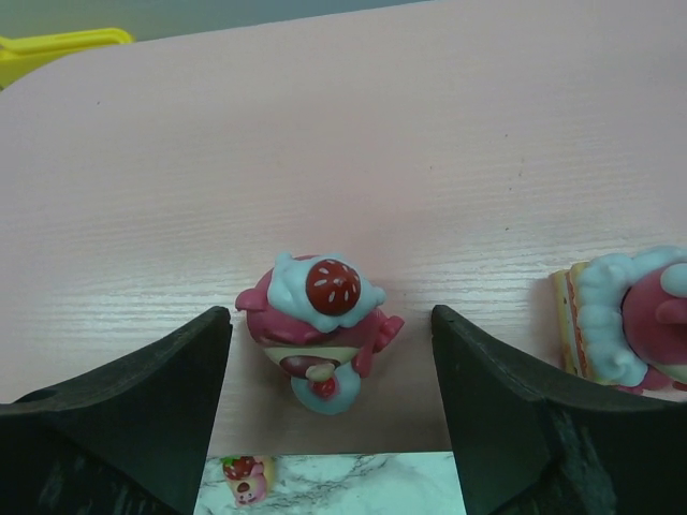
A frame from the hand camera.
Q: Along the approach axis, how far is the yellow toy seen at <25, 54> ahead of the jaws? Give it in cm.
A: About 31.2cm
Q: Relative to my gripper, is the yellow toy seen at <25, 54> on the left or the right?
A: Left
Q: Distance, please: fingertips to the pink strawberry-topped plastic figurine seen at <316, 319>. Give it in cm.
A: About 4.8cm
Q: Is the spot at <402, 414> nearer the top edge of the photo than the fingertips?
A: No
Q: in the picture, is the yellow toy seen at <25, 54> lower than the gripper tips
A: No
